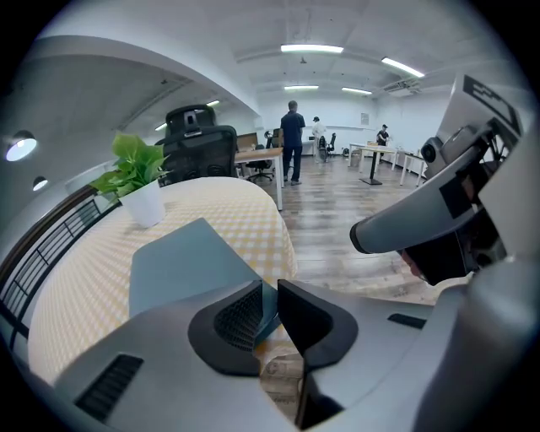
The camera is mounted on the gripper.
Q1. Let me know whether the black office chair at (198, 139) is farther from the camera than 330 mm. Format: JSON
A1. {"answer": true}

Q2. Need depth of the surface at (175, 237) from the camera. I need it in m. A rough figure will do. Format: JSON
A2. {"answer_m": 0.19}

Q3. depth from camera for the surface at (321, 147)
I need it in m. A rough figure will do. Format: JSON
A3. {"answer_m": 4.02}

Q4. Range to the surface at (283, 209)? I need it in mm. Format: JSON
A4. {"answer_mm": 1784}

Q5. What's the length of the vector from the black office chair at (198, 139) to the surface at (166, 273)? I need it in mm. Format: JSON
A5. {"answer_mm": 745}

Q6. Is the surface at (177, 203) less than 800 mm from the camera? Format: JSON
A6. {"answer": true}

